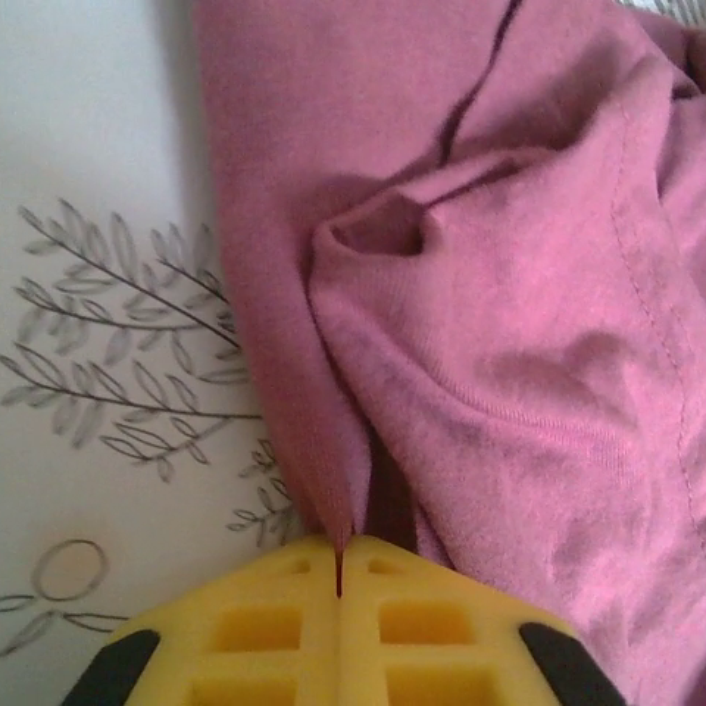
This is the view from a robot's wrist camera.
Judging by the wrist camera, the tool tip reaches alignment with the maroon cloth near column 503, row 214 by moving up.
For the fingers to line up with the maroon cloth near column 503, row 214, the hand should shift 2.8 cm to the right.
